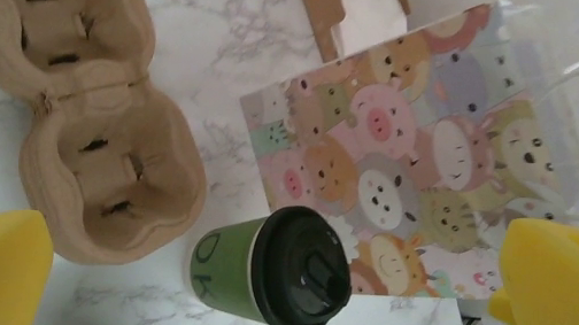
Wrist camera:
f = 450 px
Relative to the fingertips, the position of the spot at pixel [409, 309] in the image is lower.
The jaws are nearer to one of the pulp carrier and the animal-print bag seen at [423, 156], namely the pulp carrier.
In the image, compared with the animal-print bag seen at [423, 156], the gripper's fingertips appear lower.
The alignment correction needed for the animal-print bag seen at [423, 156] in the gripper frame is 10.9 centimeters to the right and 13.2 centimeters down.
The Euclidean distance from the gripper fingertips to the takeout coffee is 21.8 centimeters.
